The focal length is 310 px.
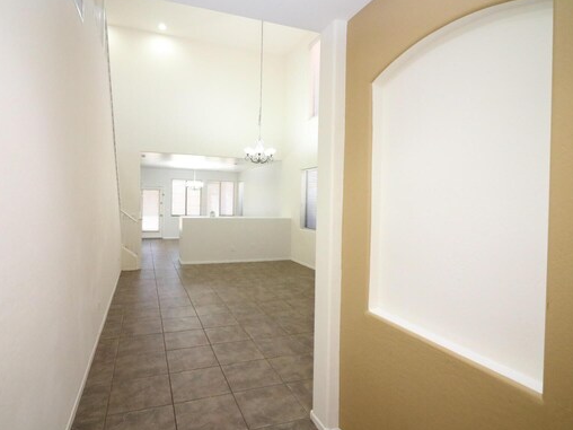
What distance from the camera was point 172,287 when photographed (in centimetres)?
547

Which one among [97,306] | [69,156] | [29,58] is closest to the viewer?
[29,58]

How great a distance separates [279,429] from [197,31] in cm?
856

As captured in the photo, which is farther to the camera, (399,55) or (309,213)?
(309,213)

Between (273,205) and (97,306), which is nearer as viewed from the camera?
(97,306)

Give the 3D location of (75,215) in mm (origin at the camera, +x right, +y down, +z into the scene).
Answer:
(-1557, -1, 2150)

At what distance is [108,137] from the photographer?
4.03 meters

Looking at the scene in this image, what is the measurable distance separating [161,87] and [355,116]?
7.27 metres

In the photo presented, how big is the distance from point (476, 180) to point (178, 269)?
6593 mm

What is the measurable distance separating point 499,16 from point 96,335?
3.96 m

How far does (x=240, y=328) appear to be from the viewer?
12.4ft

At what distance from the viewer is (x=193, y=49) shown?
26.1 ft

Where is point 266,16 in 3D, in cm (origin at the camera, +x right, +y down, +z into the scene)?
(-14, -131, 202)

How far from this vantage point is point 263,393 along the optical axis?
2521mm

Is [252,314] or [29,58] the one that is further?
[252,314]

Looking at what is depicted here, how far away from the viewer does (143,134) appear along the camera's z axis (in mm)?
7440

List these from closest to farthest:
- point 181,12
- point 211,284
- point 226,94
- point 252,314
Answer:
point 252,314 → point 211,284 → point 181,12 → point 226,94

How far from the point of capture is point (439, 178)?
1.55 metres

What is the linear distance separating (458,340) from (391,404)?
55 cm

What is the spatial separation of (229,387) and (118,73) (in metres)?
7.69

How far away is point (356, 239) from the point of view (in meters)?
1.94

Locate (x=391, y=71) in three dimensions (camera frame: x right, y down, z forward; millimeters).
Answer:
(579, -800, 1764)

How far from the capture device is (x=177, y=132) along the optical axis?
7783 millimetres
